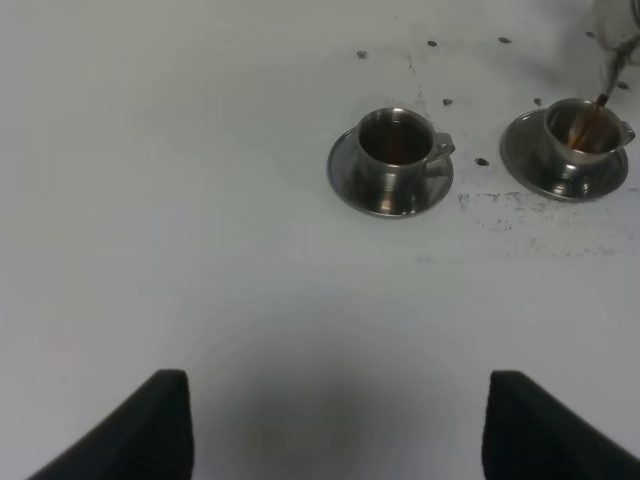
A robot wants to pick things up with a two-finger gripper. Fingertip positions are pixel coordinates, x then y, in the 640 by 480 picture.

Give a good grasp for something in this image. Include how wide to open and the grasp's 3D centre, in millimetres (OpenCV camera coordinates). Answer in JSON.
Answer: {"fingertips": [[326, 156], [446, 192]], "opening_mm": 89, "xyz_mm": [43, -50, 432]}

